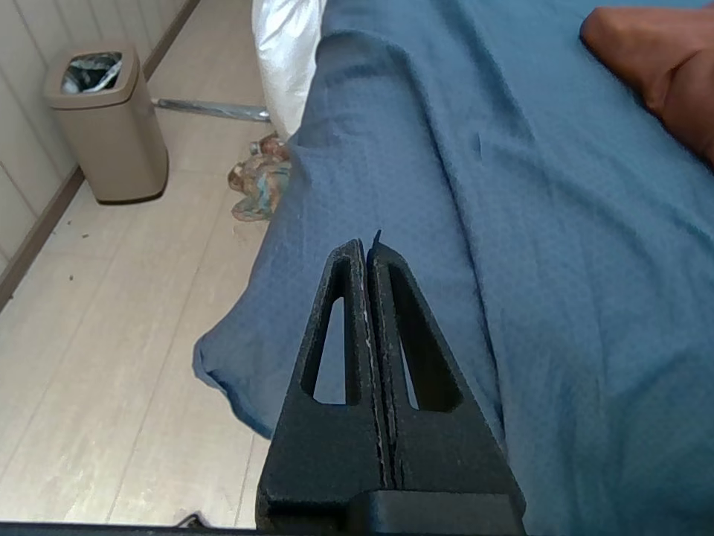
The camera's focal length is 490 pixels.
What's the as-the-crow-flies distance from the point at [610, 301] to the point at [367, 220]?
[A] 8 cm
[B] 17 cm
[B]
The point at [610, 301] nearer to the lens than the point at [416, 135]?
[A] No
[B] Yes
[B]
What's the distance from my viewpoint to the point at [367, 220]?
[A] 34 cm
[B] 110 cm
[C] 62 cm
[A]
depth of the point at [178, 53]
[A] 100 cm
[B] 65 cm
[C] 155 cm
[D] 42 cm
[C]
